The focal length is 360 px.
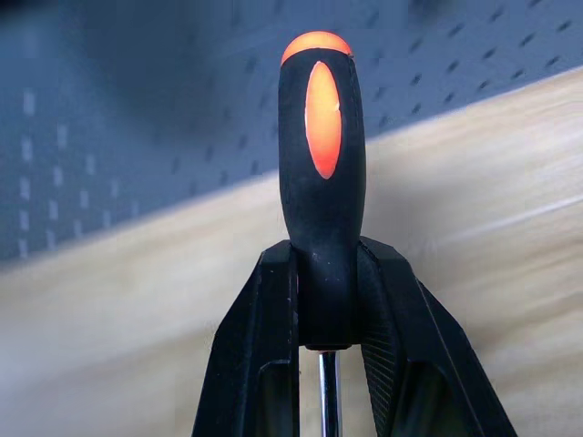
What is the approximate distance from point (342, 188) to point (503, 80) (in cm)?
21.5

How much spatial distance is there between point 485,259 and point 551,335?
0.161 feet

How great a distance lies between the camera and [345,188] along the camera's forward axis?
0.087 metres

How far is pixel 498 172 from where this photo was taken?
0.226m

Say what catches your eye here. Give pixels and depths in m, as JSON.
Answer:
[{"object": "orange-handled screwdriver", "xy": [322, 174], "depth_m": 0.086}]

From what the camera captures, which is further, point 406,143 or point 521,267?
point 406,143

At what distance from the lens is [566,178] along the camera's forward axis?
21.6 centimetres

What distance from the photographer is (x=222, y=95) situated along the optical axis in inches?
8.38

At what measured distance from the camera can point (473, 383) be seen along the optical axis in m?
0.058

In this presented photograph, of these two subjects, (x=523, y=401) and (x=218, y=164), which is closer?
(x=523, y=401)

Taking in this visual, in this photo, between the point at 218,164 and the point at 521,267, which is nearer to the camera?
the point at 521,267

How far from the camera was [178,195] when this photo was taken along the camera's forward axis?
26.9 cm

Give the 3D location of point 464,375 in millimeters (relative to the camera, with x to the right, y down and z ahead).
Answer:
(29, 26, 59)

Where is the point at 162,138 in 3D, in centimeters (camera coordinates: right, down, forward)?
(-8.2, -5.3, 23.0)

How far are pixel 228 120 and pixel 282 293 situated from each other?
0.590 ft

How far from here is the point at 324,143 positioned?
0.284ft

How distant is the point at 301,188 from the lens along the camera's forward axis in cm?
8.7

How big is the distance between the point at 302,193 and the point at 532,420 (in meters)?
0.163
